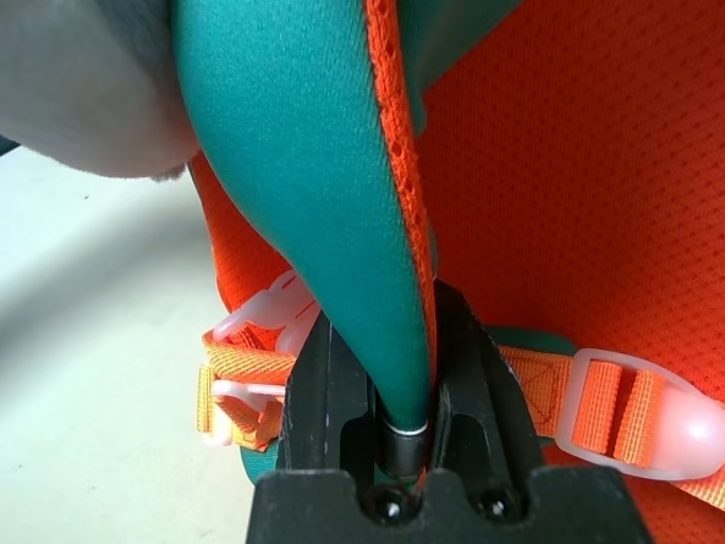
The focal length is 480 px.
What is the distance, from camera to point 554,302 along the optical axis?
0.449ft

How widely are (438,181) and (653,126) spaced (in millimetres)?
52

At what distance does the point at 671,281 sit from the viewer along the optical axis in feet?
0.392

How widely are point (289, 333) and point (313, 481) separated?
7.4 centimetres

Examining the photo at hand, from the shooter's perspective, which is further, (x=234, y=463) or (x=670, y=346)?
(x=234, y=463)

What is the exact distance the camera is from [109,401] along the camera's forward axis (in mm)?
277

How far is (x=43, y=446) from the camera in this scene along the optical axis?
0.261m

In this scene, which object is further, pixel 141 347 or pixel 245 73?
pixel 141 347

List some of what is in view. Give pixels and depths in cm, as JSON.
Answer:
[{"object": "pale buckle", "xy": [646, 418], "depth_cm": 11.9}]

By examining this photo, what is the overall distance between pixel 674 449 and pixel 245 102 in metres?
0.125

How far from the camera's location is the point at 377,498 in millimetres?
64

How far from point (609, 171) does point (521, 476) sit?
0.077m

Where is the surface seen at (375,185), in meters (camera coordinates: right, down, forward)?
(0.002, -0.012, 0.065)

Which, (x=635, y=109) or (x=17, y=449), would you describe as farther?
(x=17, y=449)

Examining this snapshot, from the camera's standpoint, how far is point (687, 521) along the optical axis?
129 millimetres

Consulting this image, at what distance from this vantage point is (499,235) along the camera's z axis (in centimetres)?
13.4

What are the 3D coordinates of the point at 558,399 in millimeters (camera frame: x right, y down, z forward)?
(52, 34, 130)

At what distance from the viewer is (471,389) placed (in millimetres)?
81
